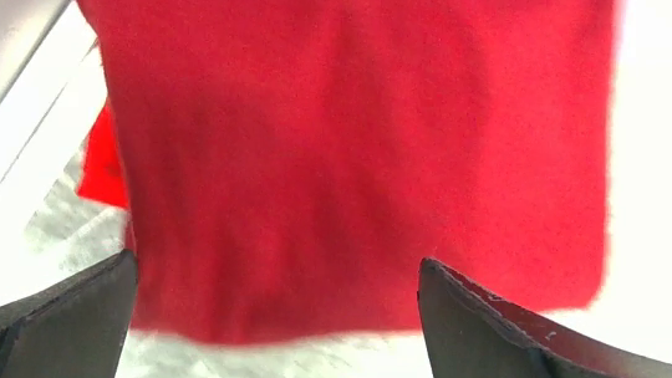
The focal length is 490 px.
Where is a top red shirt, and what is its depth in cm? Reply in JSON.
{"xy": [347, 107], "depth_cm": 22.4}
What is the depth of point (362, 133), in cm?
22.7
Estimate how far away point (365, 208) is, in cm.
23.1
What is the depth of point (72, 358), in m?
0.11
